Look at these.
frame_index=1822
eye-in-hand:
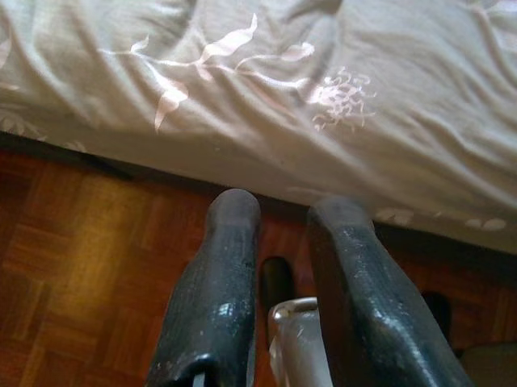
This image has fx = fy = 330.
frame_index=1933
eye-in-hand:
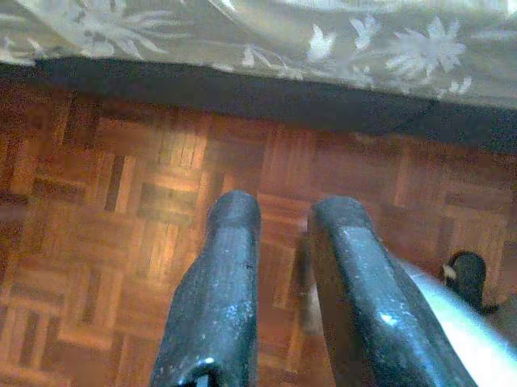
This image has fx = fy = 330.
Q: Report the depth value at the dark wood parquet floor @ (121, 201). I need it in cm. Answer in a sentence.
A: In camera coordinates, the dark wood parquet floor @ (121, 201) has a depth of 77.2cm.
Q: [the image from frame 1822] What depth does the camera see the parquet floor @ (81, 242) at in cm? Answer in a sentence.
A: Judging by eye, the parquet floor @ (81, 242) is 72.7cm from the camera.
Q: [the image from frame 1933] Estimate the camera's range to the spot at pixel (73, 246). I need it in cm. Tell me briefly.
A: The spot at pixel (73, 246) is at a depth of 78.9cm.
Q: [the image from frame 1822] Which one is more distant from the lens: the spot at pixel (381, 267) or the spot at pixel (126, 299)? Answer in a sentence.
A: Out of the spot at pixel (381, 267) and the spot at pixel (126, 299), the one further from the camera is the spot at pixel (126, 299).
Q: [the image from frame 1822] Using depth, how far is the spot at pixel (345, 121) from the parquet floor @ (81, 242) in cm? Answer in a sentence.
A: The parquet floor @ (81, 242) lies at a distance from the spot at pixel (345, 121) of about 66.7cm.
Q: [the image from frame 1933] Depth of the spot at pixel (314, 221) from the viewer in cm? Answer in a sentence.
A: Judging by eye, the spot at pixel (314, 221) is 9.8cm from the camera.
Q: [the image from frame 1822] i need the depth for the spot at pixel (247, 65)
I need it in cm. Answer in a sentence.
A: Seen from the camera, the spot at pixel (247, 65) lies at a depth of 29.2cm.
